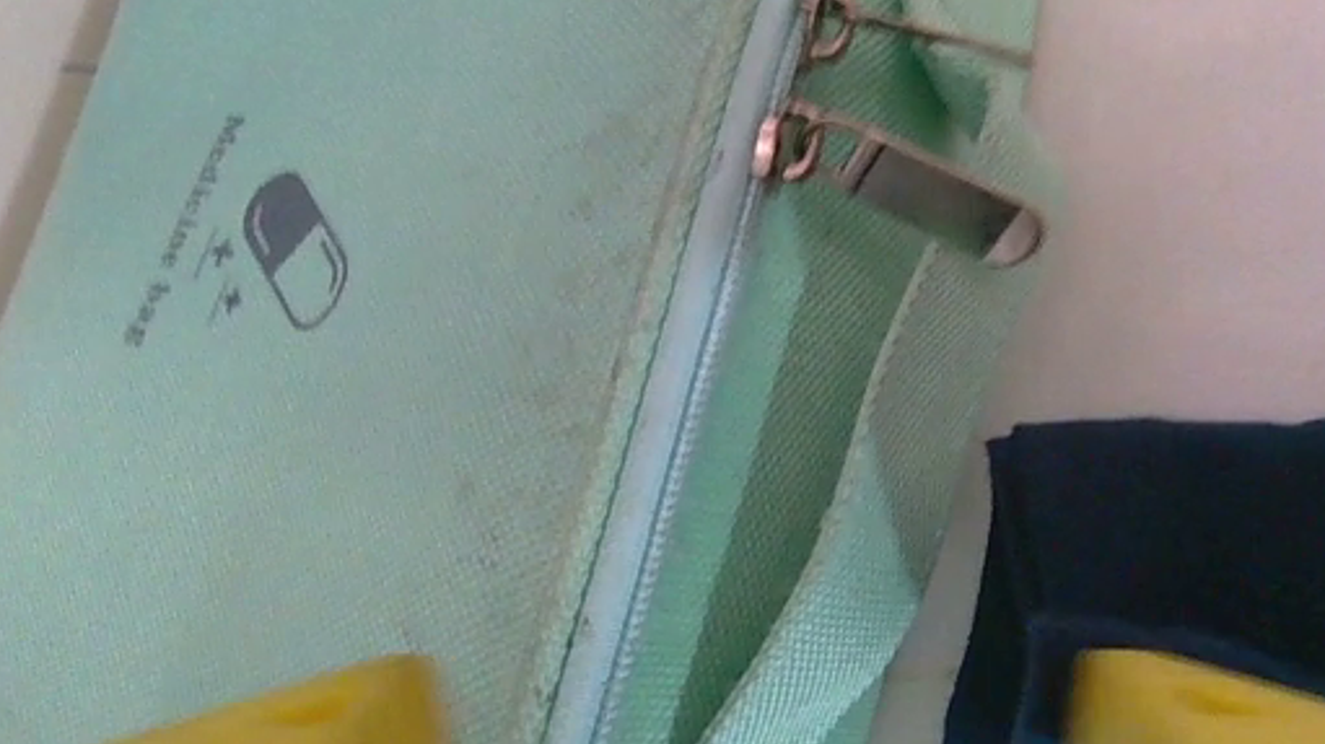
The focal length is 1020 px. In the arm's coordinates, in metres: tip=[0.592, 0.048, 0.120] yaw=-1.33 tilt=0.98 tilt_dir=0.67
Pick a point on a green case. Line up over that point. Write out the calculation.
Green case: at (434, 226)
Spot straight below the gripper: (818, 712)
Offset right in the image ≈ -0.066 m
Offset up in the image ≈ 0.074 m
Image right, in the arm's axes = (cos(yaw), sin(yaw)) = (cos(-1.33), sin(-1.33)) = (0.238, -0.971)
Image up, in the arm's axes = (-sin(yaw), cos(yaw)) = (0.971, 0.238)
Move = offset right * image right + offset up * image up = -0.066 * (0.238, -0.971) + 0.074 * (0.971, 0.238) = (0.056, 0.082) m
Goal = tip + move = (0.592, 0.048) + (0.056, 0.082) = (0.648, 0.130) m
Length of the move = sqrt(0.056^2 + 0.082^2) = 0.099 m
Lined up to begin with (within 0.02 m)? 0.099 >= 0.02, so no
